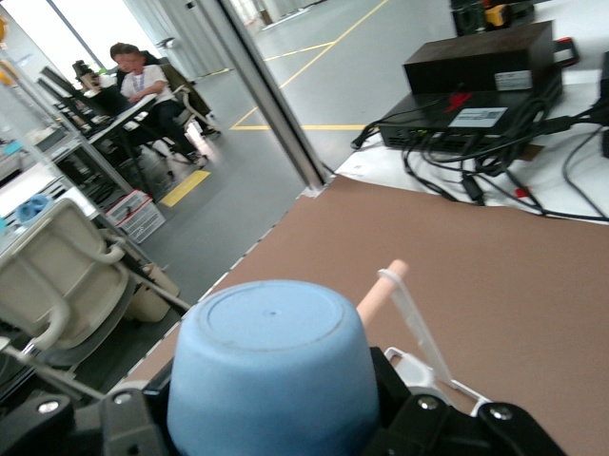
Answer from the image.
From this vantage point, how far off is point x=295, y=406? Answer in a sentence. It's 9.2 cm away.
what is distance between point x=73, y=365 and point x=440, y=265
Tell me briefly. Around 153.2 cm, point to point.
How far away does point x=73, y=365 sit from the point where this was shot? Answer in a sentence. The depth is 143.4 cm.
